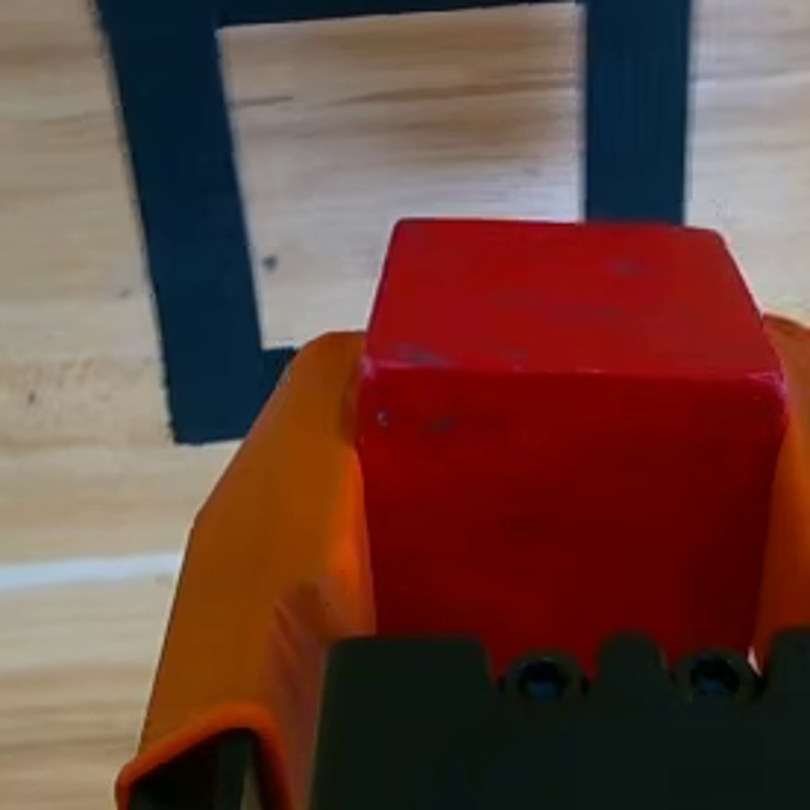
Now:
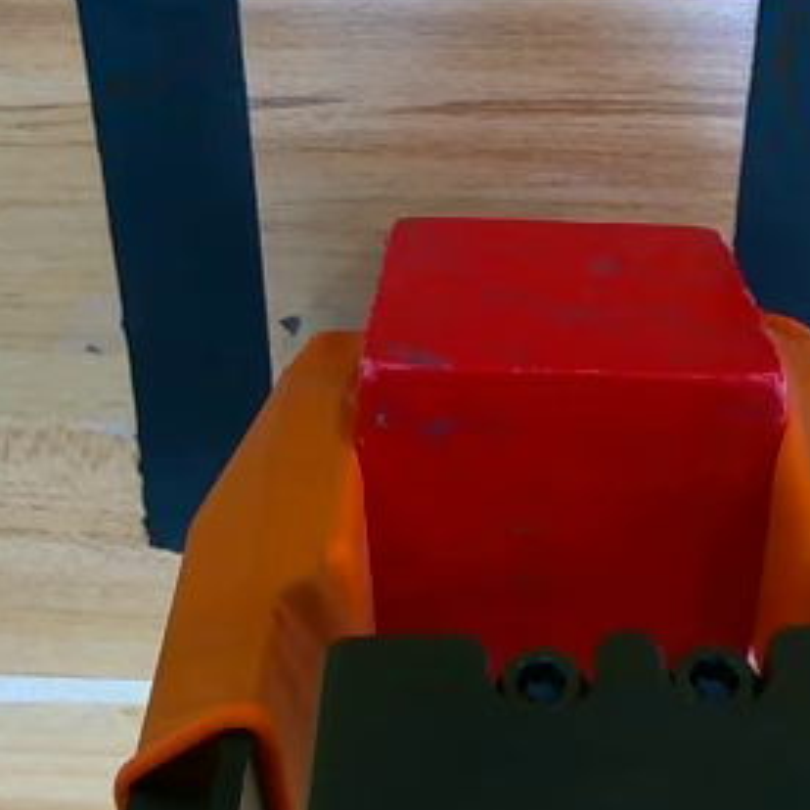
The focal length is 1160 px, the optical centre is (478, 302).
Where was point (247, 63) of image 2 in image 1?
[227, 77]
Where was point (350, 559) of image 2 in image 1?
on the gripper
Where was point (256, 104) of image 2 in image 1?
[235, 105]
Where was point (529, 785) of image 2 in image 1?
on the gripper
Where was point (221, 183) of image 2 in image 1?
[213, 164]
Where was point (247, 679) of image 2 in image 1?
on the gripper
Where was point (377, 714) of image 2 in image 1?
on the gripper
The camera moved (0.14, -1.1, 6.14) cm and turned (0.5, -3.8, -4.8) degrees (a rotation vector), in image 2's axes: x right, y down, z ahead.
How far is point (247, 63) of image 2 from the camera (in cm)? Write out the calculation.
In image 1: (227, 77)
Lens distortion: small
Corrected for the turn = (227, 77) rotated by (-0.5, 3.8, 4.8) degrees = (326, 73)
Shift in x = 326 - 247 = 79 px
Pixels from centre = 326 - 478 = -152 px
Depth = (focal length * move right - pixels from centre * move ahead) / shift = (1160 * 0.14 - (-152) * 6.14) / 79 = (162.4 - (-933.28)) / 79 = 1095.68 / 79 = 13.9 cm
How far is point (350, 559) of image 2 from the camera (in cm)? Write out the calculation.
In image 1: it moves with the camera, so can't triangulate
Estimated depth ~ 10.3 cm
